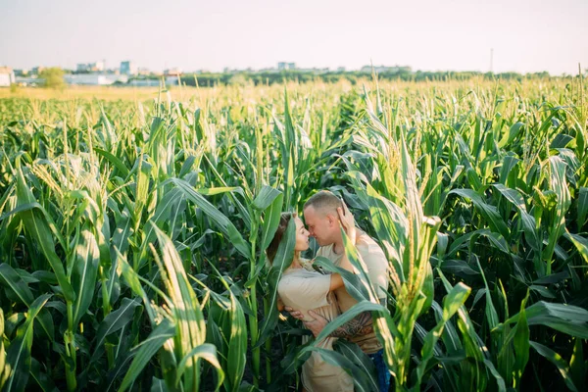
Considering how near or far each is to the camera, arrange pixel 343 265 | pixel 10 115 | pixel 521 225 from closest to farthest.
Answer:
pixel 343 265 < pixel 521 225 < pixel 10 115

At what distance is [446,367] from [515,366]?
0.28 meters

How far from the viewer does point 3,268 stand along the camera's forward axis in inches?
82.7

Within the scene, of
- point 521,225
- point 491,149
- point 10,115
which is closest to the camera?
point 521,225

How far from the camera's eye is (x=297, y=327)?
2850 millimetres

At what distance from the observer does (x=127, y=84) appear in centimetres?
4869

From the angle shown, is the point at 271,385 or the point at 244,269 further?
the point at 244,269

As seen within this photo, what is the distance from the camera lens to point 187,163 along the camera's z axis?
309cm

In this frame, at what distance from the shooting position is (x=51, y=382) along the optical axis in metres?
2.07

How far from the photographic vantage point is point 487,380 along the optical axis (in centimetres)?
166

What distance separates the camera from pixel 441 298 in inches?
131

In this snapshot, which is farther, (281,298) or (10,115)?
(10,115)

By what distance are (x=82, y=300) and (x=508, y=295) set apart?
2.47 m

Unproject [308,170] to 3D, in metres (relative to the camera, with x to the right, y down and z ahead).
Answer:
(0.12, -0.22, 3.56)

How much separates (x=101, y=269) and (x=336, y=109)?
9.29 metres

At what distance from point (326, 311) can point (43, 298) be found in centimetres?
139

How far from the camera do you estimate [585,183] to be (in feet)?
9.48

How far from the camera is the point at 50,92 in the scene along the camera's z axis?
34.1 meters

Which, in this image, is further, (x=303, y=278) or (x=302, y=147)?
(x=302, y=147)

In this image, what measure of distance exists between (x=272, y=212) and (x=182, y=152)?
1890mm

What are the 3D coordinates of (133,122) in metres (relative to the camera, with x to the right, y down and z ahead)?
(-1.79, -0.82, 4.79)

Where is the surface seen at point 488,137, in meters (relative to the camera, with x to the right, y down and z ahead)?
(1.74, -0.52, 3.83)
